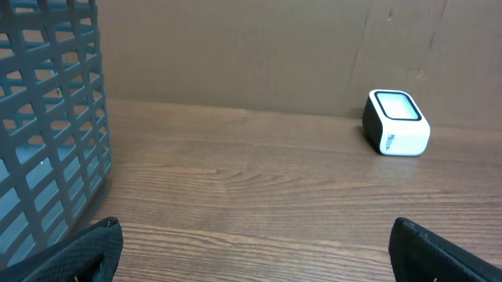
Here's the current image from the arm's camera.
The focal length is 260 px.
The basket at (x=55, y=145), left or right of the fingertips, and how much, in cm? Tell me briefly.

Something like 16.1 centimetres to the left.

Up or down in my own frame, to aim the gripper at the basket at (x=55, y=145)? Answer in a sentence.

It's down in the gripper's frame.

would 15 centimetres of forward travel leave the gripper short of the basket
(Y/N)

N.

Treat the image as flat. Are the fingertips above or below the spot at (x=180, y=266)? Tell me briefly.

The fingertips appear above the spot at (x=180, y=266) in the image.

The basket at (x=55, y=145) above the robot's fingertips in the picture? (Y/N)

Y.

